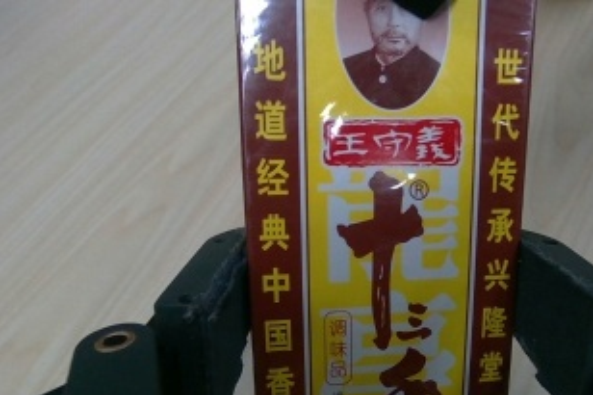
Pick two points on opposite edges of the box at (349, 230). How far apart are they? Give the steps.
Real span ≈ 5.4 cm
Edges: (247, 230), (518, 230)
Span in the image = 518 − 247 = 271 px
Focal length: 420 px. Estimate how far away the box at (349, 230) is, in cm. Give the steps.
Depth = focal length × real span / span in the image = 420 × 5.4 / 271 = 8.4 cm
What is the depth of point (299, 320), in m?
0.08
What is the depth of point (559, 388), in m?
0.08
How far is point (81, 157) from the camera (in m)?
0.25
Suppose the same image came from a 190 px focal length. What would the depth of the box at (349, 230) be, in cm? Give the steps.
Depth = focal length × real span / span in the image = 190 × 5.4 / 271 = 3.8 cm
